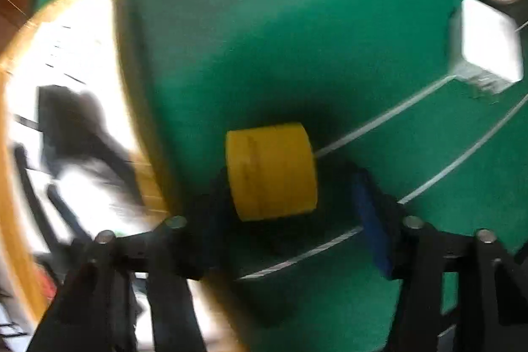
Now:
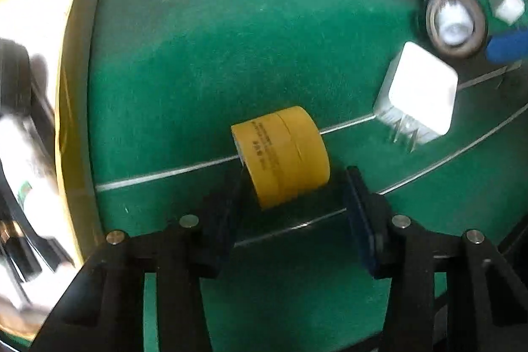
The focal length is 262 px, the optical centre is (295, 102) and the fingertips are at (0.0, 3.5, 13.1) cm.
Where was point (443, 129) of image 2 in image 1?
[517, 77]
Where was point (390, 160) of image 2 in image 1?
[474, 115]
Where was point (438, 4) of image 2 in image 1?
out of view
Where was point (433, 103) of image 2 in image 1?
[505, 53]
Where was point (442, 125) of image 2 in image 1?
[515, 72]
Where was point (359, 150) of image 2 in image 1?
[447, 110]
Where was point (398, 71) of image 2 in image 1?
[466, 29]
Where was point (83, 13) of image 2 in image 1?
[125, 37]
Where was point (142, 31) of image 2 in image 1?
[197, 40]
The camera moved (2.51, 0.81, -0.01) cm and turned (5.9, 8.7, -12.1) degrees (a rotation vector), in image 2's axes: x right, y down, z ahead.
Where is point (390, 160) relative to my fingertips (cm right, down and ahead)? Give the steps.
Same point in image 1: (474, 115)
Lens distortion: too large to triangulate
Depth ≈ 14.0 cm
Right of the camera ≈ 5.4 cm
Down from the camera ≈ 3.3 cm
From the fingertips = (right, down, depth) − fingertips = (5.4, 3.3, 14.0) − (0.0, 3.5, 13.1) = (5.4, -0.2, 0.9) cm
Between the fingers? no
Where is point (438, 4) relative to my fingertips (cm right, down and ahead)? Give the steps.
Same point in image 1: out of view, so can't triangulate
Depth ≈ 16.1 cm
Right of the camera ≈ 10.4 cm
Down from the camera ≈ -7.2 cm
From the fingertips = (right, down, depth) − fingertips = (10.4, -7.2, 16.1) − (0.0, 3.5, 13.1) = (10.4, -10.7, 3.0) cm
Between the fingers? no
